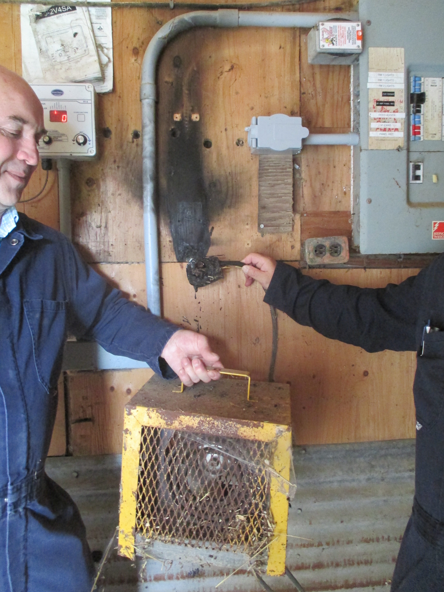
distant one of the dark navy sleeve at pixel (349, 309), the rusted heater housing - the dark navy sleeve
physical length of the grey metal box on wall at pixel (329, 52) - 11.8 cm
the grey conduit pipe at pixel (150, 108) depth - 95.7 cm
